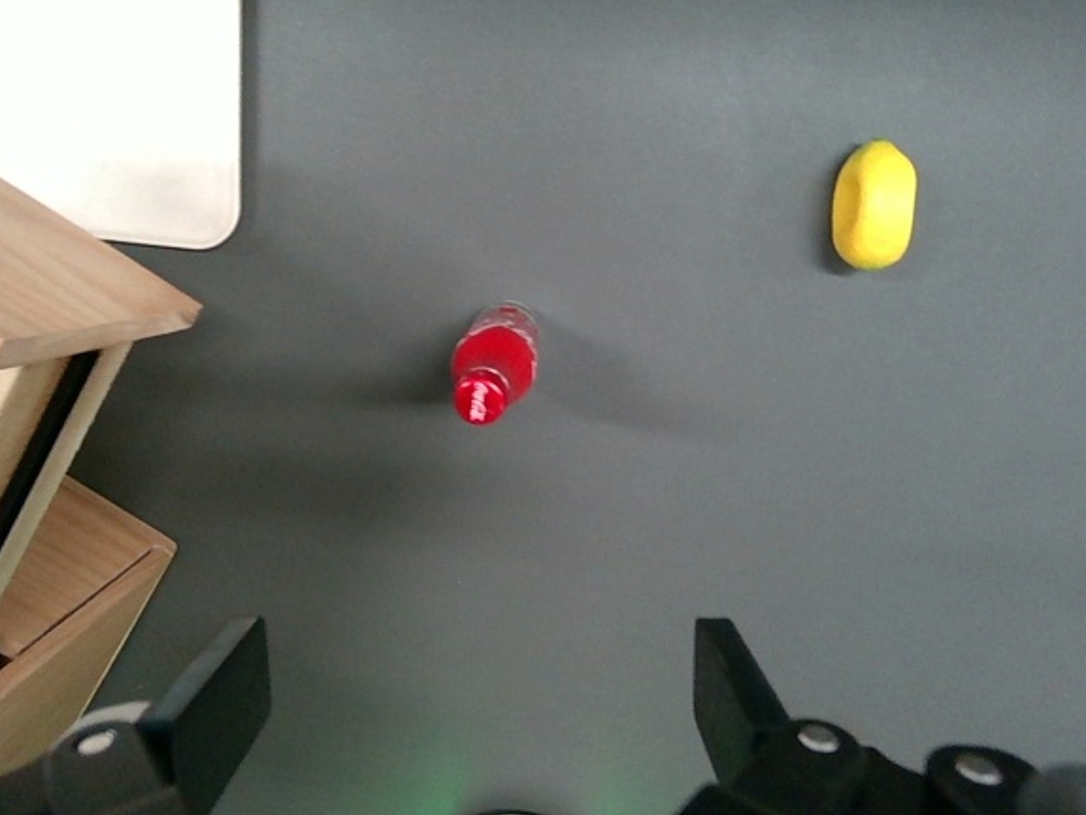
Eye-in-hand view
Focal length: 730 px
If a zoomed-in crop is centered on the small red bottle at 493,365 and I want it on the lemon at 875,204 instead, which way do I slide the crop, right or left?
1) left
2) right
2
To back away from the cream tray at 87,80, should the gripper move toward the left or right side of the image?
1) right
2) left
1
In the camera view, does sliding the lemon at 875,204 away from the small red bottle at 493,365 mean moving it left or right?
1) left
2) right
2
